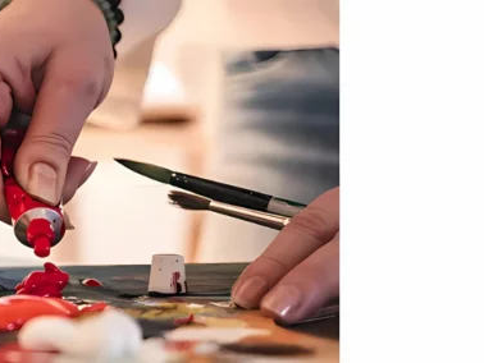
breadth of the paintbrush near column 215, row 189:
1cm
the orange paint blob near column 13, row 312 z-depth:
85cm
